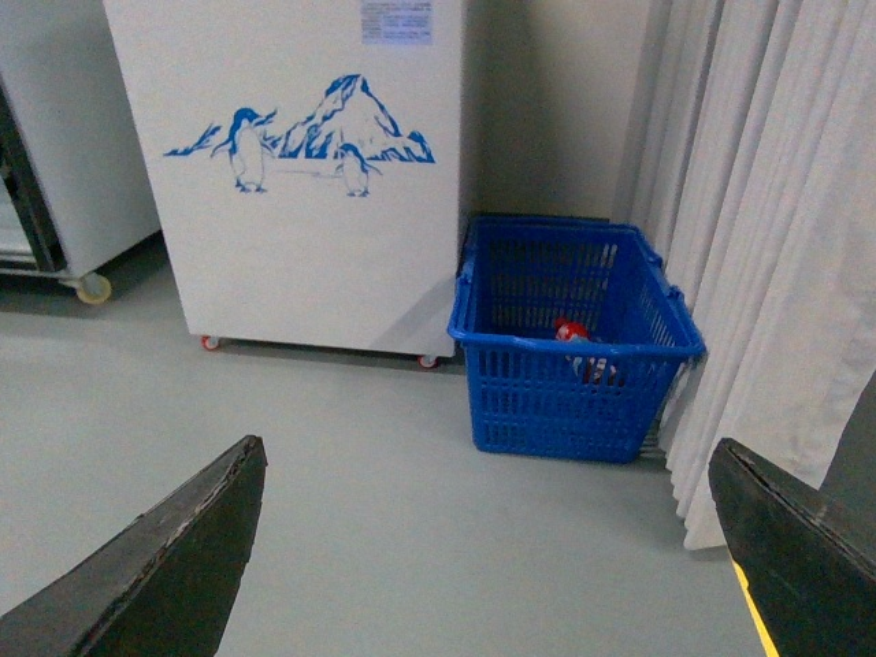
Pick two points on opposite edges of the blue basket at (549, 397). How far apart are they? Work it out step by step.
True span ≈ 33.6 cm
Edges: (448, 328), (704, 349)
Apparent span = √((704 - 448)² + (349 - 328)²) = 257 px
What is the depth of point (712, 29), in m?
0.730
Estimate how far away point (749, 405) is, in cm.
59.4
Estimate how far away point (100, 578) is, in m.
0.066
